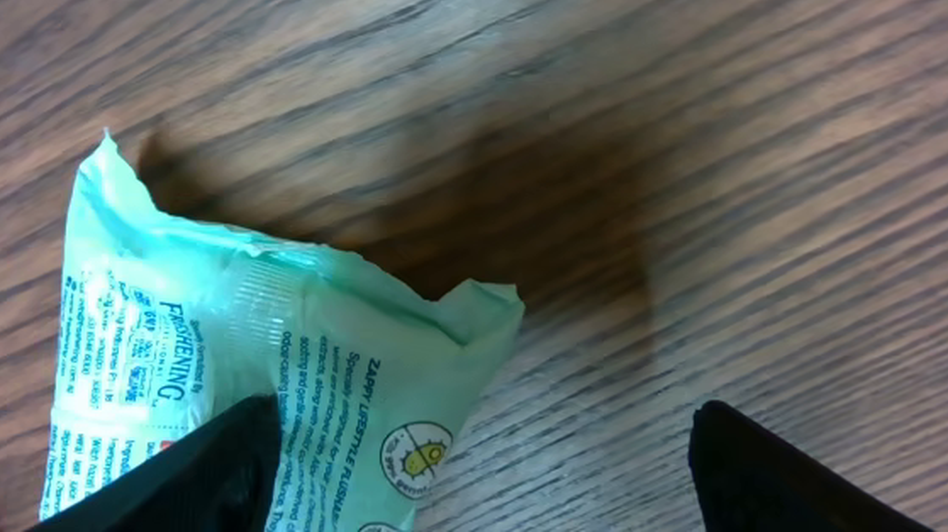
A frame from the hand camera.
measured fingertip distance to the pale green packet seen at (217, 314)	0.050 metres
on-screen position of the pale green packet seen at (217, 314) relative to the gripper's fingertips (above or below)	above
